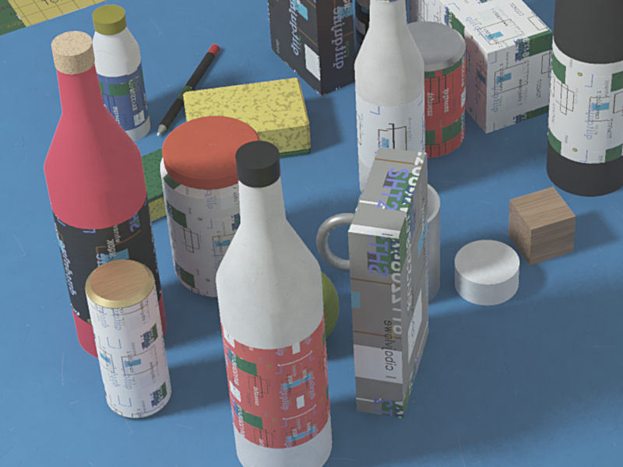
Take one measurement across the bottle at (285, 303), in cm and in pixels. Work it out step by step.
Actual span: about 7.5 cm
Edge pixels: (219, 308), (322, 301)
Span in pixels = sqrt((322 - 219)^2 + (308 - 301)^2) = 103 px
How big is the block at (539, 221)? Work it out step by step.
Actual span: about 5.9 cm
Edge pixels: (531, 193), (551, 257)
Span in pixels = sqrt((551 - 531)^2 + (257 - 193)^2) = 67 px
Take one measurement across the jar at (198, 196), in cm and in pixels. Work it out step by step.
Actual span: about 15.0 cm
Edge pixels: (179, 280), (217, 116)
Span in pixels = sqrt((217 - 179)^2 + (280 - 116)^2) = 168 px
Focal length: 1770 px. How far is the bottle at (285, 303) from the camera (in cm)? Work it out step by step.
Distance = focal length * actual span / span in pixels = 1770 * 7.5 / 103 = 128.9 cm
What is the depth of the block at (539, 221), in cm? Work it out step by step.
Distance = focal length * actual span / span in pixels = 1770 * 5.9 / 67 = 155.9 cm
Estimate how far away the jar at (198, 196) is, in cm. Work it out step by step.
Distance = focal length * actual span / span in pixels = 1770 * 15.0 / 168 = 158.0 cm
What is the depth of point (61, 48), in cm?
129.8
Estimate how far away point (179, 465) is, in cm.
139.2
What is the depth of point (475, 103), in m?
1.67
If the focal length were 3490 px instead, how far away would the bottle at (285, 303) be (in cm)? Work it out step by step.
Distance = focal length * actual span / span in pixels = 3490 * 7.5 / 103 = 254.1 cm
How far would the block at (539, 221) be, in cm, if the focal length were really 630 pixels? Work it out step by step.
Distance = focal length * actual span / span in pixels = 630 * 5.9 / 67 = 55.5 cm
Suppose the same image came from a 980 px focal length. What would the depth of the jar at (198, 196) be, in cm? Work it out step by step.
Distance = focal length * actual span / span in pixels = 980 * 15.0 / 168 = 87.5 cm
